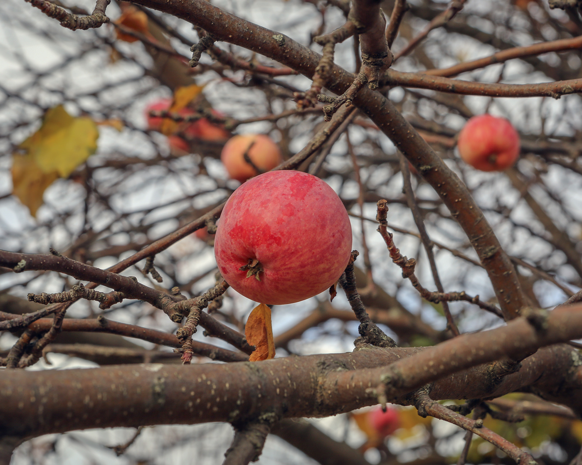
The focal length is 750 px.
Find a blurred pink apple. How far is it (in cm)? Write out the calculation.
Position in the image: (489, 143)
Endpoints: (458, 135), (519, 151)
Apparent span = √((519 - 458)² + (151 - 135)²) = 63 px
Actual span ≈ 6.5 cm
Distance from the camera = focal length × actual span / apparent span = 750 × 6.5 / 63 = 77.4 cm
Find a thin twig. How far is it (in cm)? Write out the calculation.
Position in the image: (426, 241)
Endpoints: (400, 153), (455, 335)
Apparent span = √((455 - 400)² + (335 - 153)²) = 190 px
Actual span ≈ 13.8 cm
Distance from the camera = focal length × actual span / apparent span = 750 × 13.8 / 190 = 54.5 cm
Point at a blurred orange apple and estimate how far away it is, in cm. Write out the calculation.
Position in the image: (254, 152)
Endpoints: (222, 161), (279, 149)
Apparent span = √((279 - 222)² + (161 - 149)²) = 58 px
Actual span ≈ 6.4 cm
Distance from the camera = focal length × actual span / apparent span = 750 × 6.4 / 58 = 82.8 cm
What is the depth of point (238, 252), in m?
0.468
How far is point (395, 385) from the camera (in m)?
0.386
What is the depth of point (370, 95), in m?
0.475
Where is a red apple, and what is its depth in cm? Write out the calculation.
Position in the image: (283, 238)
Endpoints: (222, 274), (341, 203)
Apparent span = √((341 - 222)² + (274 - 203)²) = 139 px
Actual span ≈ 8.5 cm
Distance from the camera = focal length × actual span / apparent span = 750 × 8.5 / 139 = 45.9 cm
